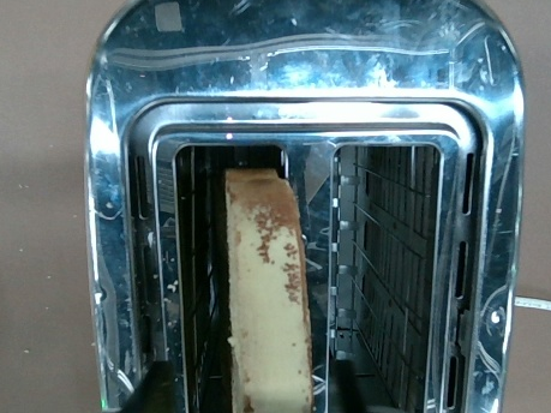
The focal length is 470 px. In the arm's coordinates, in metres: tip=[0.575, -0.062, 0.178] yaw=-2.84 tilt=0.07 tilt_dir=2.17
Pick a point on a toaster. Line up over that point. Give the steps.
Toaster: pixel (367, 84)
Where the gripper would land: (250, 382)
Gap right in the image ~ 0.039 m
Gap up in the image ~ 0.102 m
Image right, in the arm's axes = (cos(yaw), sin(yaw)) = (cos(-2.84), sin(-2.84)) = (-0.955, -0.297)
Image up, in the arm's axes = (-sin(yaw), cos(yaw)) = (0.297, -0.955)
Move = gap right * image right + gap up * image up = 0.039 * (-0.955, -0.297) + 0.102 * (0.297, -0.955) = (-0.007, -0.109) m
New position = tip + move = (0.575, -0.062) + (-0.007, -0.109) = (0.568, -0.171) m
Length of the move = sqrt((-0.007)**2 + (-0.109)**2) = 0.109 m
Lined up before moving (within 0.02 m)? 0.109 >= 0.02, so no
